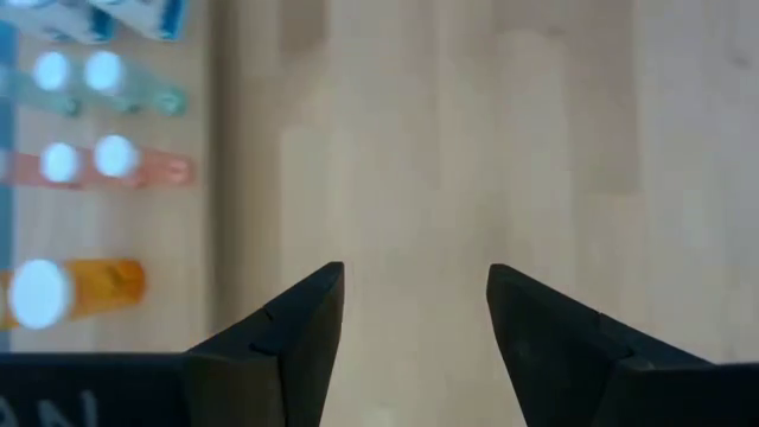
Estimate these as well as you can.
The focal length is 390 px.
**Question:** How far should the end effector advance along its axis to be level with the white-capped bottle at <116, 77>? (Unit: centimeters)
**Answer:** 16.5

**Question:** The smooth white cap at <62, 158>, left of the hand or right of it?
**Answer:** left

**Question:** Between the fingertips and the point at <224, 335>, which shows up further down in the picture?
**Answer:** the point at <224, 335>

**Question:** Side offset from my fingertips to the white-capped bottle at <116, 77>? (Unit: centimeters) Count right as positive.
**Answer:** -18.3

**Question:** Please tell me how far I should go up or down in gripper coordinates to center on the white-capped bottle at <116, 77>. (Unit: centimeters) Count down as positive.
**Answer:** -5.7

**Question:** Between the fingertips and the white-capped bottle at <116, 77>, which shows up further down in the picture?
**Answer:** the fingertips

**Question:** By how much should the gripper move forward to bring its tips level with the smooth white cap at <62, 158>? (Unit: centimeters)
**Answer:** 15.3

